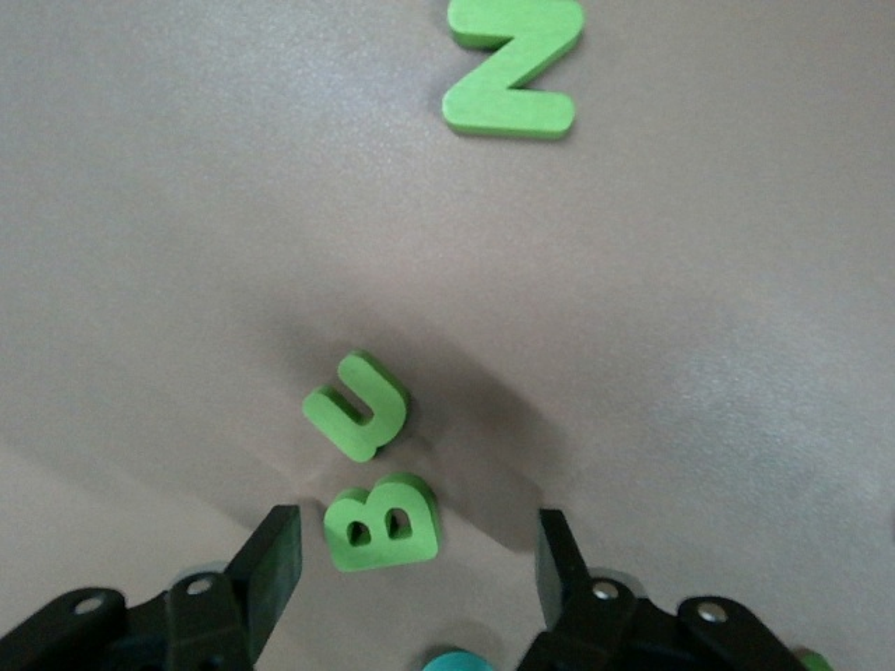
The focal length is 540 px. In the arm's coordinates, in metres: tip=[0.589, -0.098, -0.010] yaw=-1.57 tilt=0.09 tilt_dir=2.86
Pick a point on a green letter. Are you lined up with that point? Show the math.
Green letter: pixel (533, 34)
Going straight down, the gripper lands at: (417, 546)
Gap right in the picture: about 0.033 m
Gap up in the picture: about 0.138 m
Picture right, in the arm's axes = (cos(yaw), sin(yaw)) = (cos(-1.57), sin(-1.57)) = (0.001, -1.000)
Picture up, in the arm's axes = (-sin(yaw), cos(yaw)) = (1.000, 0.001)
Move = gap right * picture right + gap up * picture up = 0.033 * (0.001, -1.000) + 0.138 * (1.000, 0.001) = (0.138, -0.033) m
Target = tip + move = (0.589, -0.098) + (0.138, -0.033) = (0.727, -0.131) m
Length of the move = sqrt(0.138^2 + (-0.033)^2) = 0.142 m
Lined up (within 0.02 m)? 0.142 >= 0.02, so no
